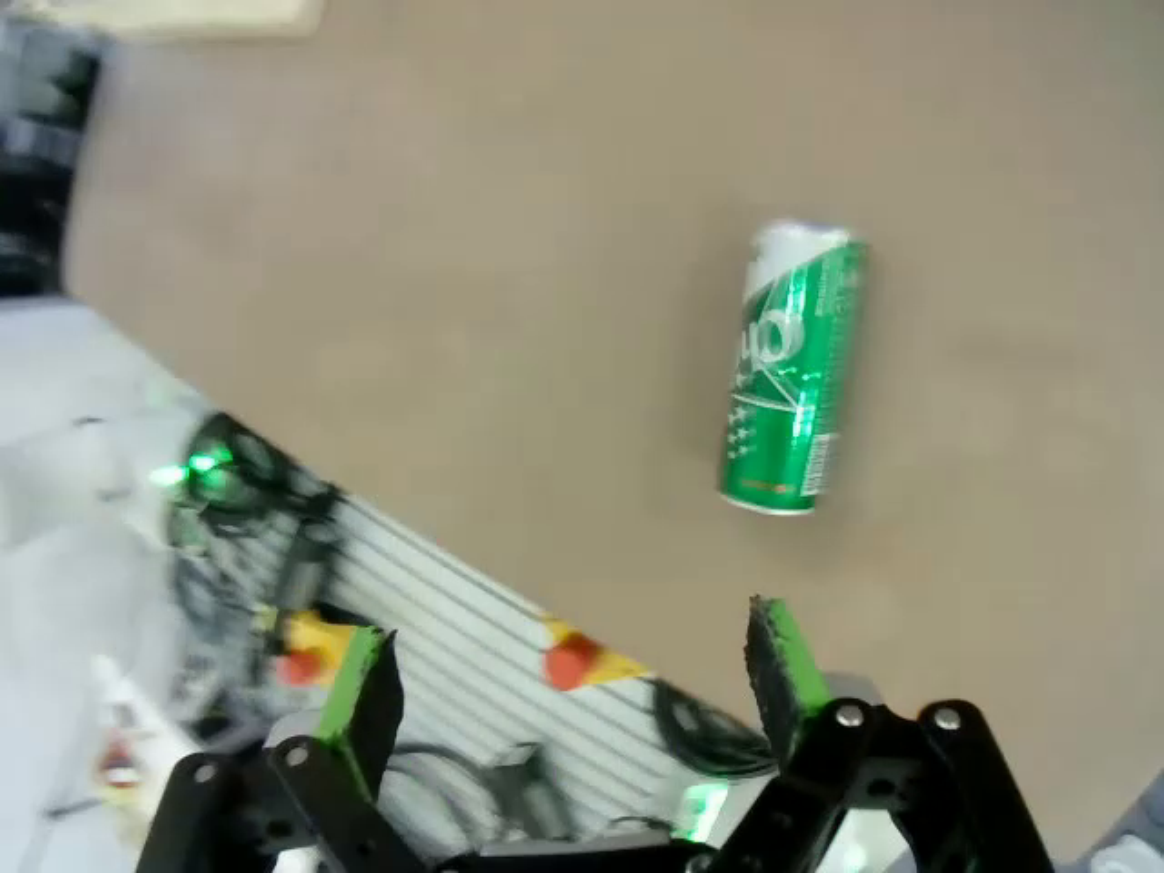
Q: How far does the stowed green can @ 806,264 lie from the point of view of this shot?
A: The stowed green can @ 806,264 has a depth from the camera of 268 mm.
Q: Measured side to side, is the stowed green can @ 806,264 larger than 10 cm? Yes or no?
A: No
